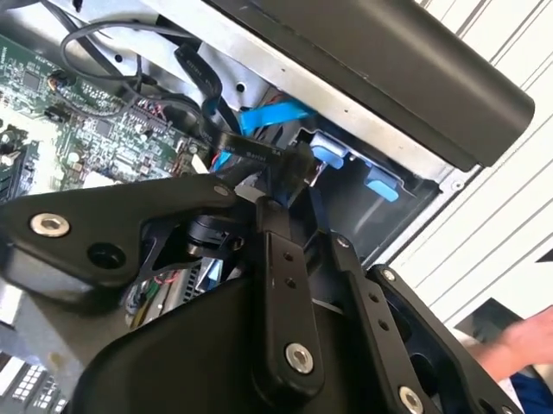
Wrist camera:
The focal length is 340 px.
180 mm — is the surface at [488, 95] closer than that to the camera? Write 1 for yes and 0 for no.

1

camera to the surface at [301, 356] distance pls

67 mm.

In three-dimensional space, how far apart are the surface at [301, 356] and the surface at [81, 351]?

41 mm.

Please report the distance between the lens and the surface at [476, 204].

346 mm.

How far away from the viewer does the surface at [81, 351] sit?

61 mm.

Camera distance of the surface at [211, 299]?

78 mm.

